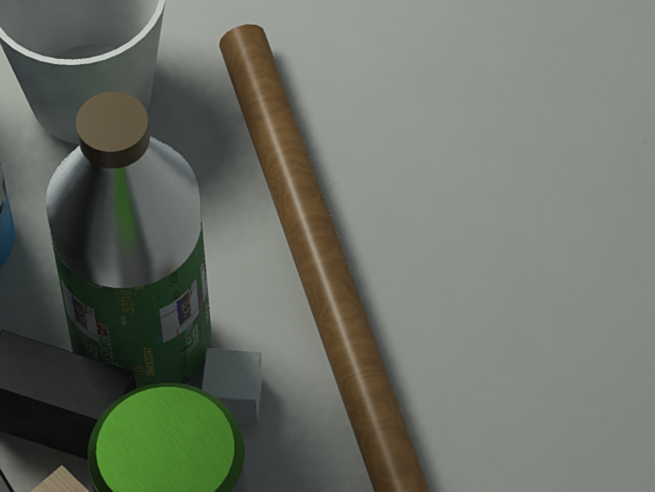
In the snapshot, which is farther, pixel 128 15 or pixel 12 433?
pixel 128 15

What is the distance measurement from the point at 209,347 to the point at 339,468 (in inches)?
3.35

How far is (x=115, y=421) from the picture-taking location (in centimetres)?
106.3

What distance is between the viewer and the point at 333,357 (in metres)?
1.194

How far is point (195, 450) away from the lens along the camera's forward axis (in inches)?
41.55

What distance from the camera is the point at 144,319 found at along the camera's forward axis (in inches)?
44.26

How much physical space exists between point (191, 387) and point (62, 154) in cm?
24.1

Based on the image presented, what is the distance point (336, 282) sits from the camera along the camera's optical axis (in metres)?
1.208

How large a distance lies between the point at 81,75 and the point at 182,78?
104mm

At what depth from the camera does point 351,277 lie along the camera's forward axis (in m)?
1.216

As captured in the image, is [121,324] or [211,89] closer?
[121,324]

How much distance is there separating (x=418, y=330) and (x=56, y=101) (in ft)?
0.688

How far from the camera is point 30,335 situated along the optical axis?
122.3 cm

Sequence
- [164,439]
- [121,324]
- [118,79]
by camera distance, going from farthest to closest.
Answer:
[118,79] > [121,324] > [164,439]

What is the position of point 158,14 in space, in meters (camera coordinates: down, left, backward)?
(-0.111, 0.081, -1.210)

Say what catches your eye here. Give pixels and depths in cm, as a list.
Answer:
- box [55, 393]: 115.4 cm

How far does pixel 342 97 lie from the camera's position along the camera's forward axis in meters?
1.294

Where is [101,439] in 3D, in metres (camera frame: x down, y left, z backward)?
(0.081, 0.095, -1.058)
